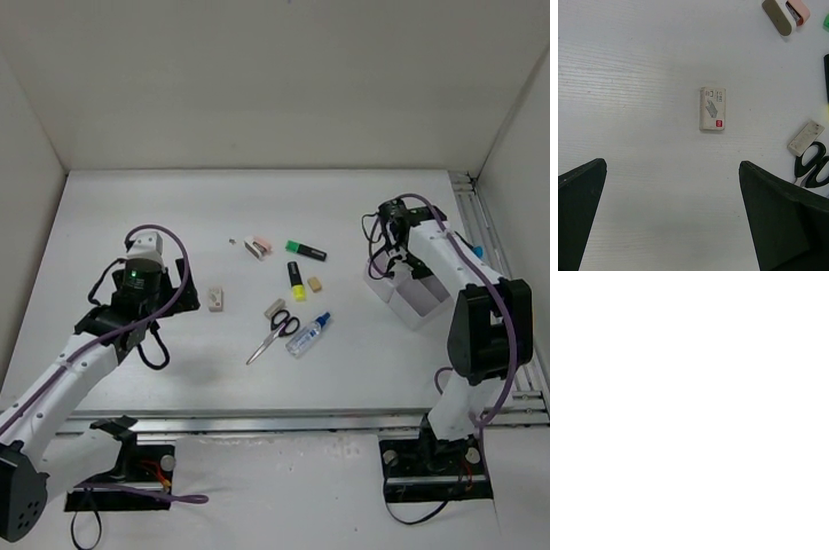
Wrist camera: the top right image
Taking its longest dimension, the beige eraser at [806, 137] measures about 56 mm.
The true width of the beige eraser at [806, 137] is 20 mm.
